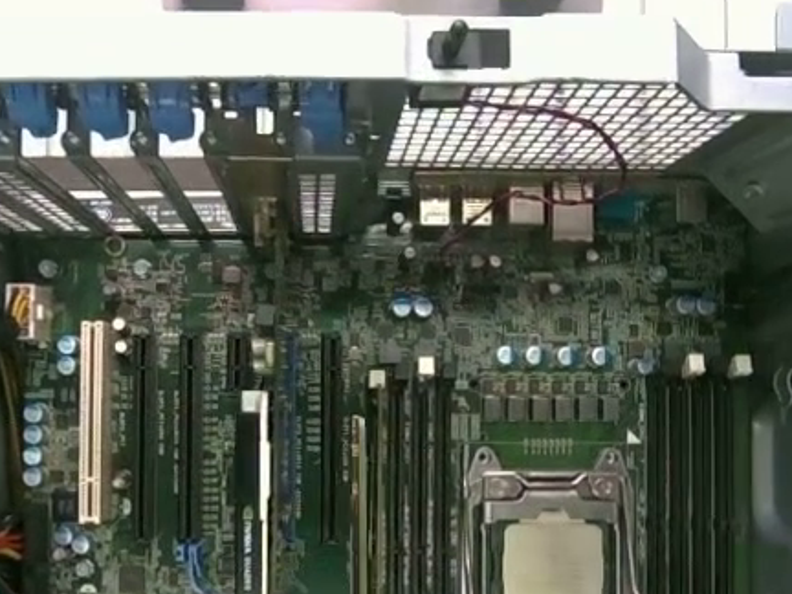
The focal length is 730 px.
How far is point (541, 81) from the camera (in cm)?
17.3
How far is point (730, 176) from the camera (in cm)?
26.6
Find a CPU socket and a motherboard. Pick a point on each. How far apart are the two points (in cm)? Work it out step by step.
CPU socket: at (547, 550), depth ~ 31.1 cm
Motherboard: at (457, 451), depth ~ 31.9 cm
Gap across the image ~ 5.6 cm
Depth gap = 31.9 - 31.1 = 0.8 cm
Distance = sqrt(gap across the image**2 + depth gap**2) = sqrt(5.6**2 + 0.8**2) = 5.7 cm
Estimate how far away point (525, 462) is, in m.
0.319
